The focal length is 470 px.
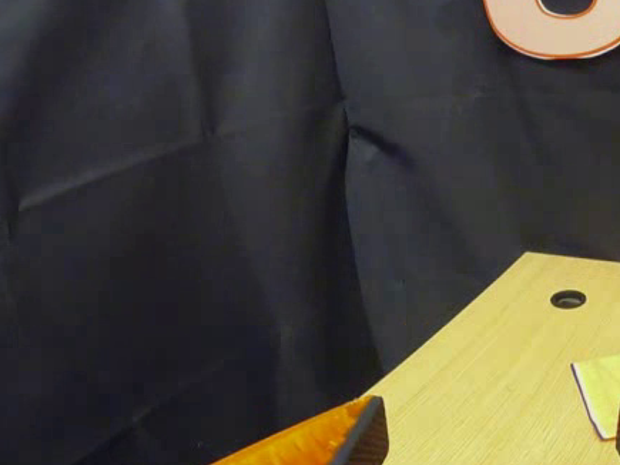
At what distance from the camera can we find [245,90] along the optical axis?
747 millimetres

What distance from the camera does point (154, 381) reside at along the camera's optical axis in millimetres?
677

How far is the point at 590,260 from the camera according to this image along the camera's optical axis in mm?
677

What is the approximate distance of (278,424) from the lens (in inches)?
31.53

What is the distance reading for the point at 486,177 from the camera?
761 millimetres

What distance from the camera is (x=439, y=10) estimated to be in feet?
2.302

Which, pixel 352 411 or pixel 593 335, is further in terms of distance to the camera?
pixel 593 335

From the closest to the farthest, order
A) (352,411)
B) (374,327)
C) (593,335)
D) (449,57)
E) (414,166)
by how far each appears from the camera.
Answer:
(352,411) → (593,335) → (449,57) → (414,166) → (374,327)

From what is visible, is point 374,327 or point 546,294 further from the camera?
point 374,327

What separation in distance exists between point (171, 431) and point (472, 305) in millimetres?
565

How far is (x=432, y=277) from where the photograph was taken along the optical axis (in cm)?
86.1

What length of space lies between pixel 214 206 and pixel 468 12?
0.561m

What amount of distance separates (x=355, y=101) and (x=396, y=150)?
13.7cm

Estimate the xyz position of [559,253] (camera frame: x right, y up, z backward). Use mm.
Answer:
(440, -47, -724)

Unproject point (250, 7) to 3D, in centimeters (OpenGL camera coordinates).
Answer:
(-14.3, 43.5, -72.8)

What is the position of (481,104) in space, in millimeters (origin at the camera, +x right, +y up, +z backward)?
(285, 254, -720)

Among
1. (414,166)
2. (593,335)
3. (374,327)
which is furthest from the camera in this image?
(374,327)

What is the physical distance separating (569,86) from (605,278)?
1.189 ft

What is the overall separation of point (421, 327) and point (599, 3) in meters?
0.752

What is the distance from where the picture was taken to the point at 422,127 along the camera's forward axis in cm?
78.9

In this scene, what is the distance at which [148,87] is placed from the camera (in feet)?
2.132

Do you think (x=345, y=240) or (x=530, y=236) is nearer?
(x=530, y=236)

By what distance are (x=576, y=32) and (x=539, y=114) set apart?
0.170 meters
